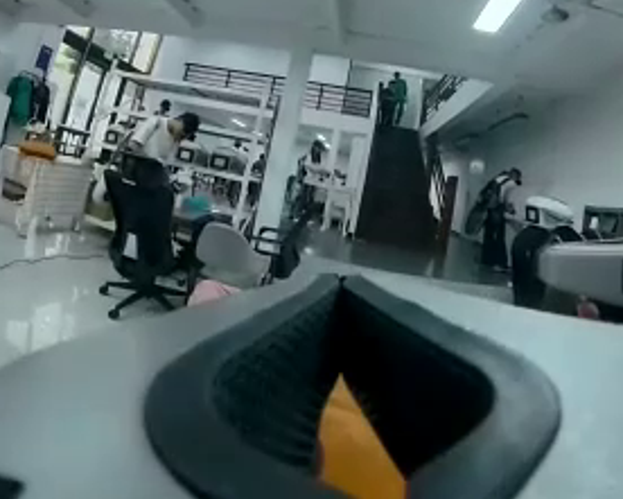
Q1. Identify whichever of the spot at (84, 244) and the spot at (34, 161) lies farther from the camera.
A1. the spot at (84, 244)

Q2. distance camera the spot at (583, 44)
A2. 2.30 metres

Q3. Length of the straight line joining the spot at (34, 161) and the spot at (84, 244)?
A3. 0.95 metres

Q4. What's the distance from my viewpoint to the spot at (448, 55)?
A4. 3.17 metres

